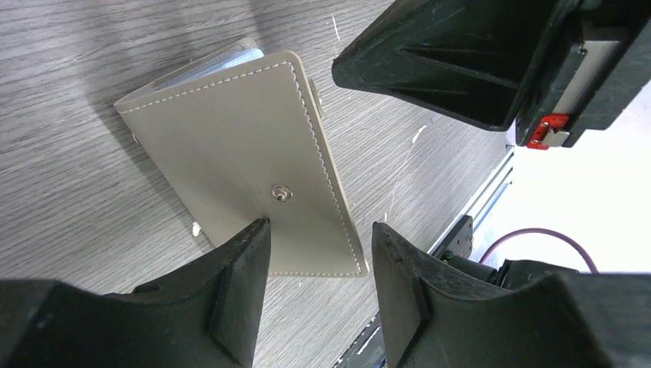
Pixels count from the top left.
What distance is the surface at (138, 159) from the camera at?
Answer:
Roughly 14.6 cm
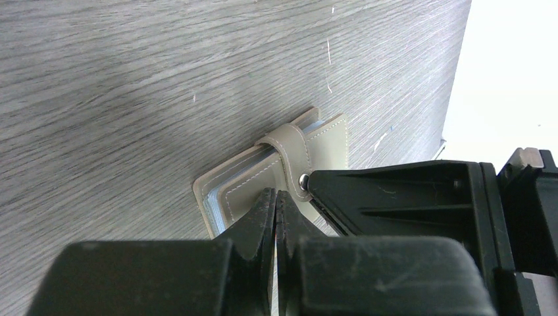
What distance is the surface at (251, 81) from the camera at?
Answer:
Roughly 14.6 cm
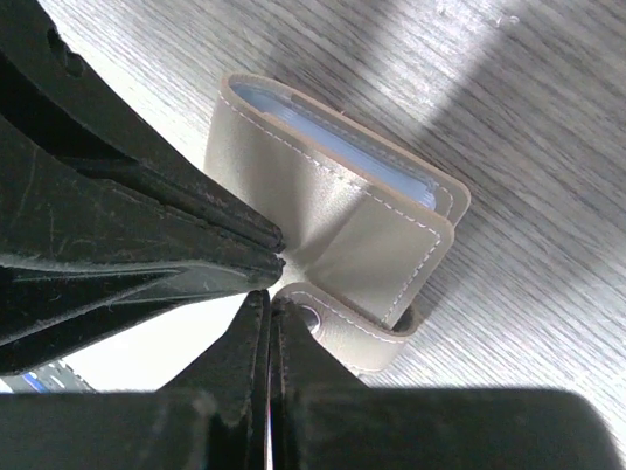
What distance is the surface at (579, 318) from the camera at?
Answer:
Roughly 14.0 cm
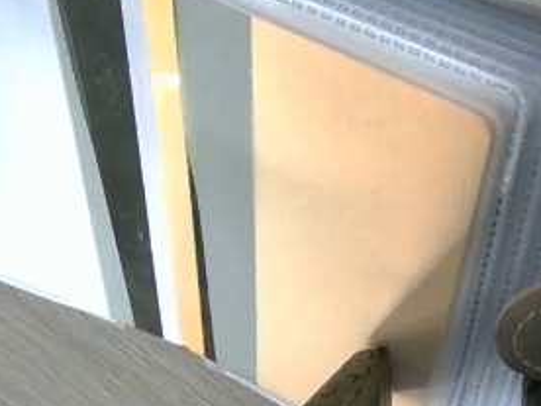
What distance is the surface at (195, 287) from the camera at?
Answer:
Roughly 16.3 cm
